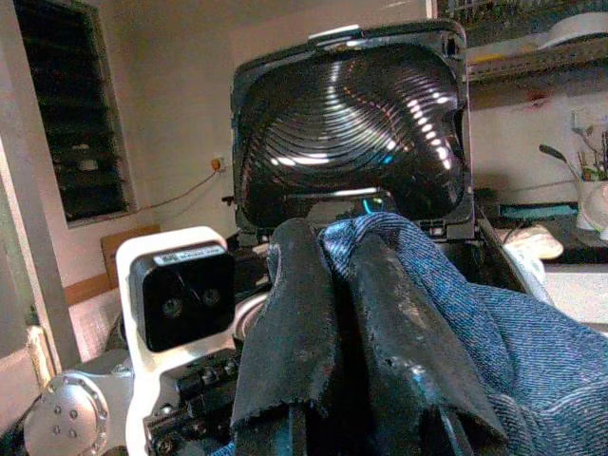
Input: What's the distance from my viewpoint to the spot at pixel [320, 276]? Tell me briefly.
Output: The z-distance from the camera to the spot at pixel [320, 276] is 72 millimeters.
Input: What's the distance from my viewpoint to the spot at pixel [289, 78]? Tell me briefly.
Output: The z-distance from the camera to the spot at pixel [289, 78] is 712 millimeters.
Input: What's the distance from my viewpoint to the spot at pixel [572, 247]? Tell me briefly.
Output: The z-distance from the camera to the spot at pixel [572, 247] is 1033 millimeters.
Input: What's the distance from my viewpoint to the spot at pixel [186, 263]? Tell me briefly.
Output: The z-distance from the camera to the spot at pixel [186, 263] is 165 millimeters.
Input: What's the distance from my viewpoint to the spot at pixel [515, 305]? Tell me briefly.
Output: The z-distance from the camera to the spot at pixel [515, 305] is 100 millimeters.
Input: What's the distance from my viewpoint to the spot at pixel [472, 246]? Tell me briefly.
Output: The z-distance from the camera to the spot at pixel [472, 246] is 633 millimeters.
